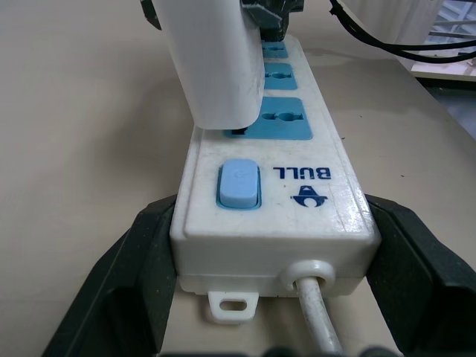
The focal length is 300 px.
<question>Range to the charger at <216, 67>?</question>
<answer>7.8 centimeters</answer>
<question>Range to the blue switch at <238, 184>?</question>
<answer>8.5 centimeters</answer>
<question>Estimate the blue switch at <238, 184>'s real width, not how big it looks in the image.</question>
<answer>1.2 centimeters</answer>
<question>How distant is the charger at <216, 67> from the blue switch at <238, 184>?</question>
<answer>3.2 centimeters</answer>
